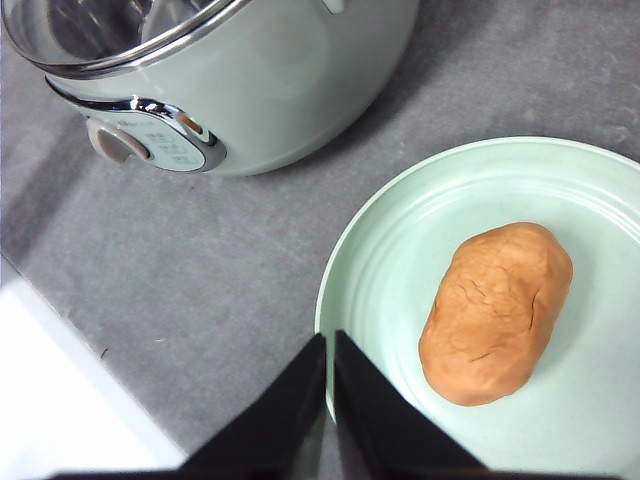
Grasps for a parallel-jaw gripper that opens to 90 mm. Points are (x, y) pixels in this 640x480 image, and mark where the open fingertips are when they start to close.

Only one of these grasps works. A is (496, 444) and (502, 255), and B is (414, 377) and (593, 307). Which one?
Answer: B

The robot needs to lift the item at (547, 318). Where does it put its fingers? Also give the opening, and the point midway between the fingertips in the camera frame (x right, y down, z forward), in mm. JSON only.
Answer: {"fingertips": [[424, 287], [575, 348]], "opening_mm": 73, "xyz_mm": [80, 38, 221]}

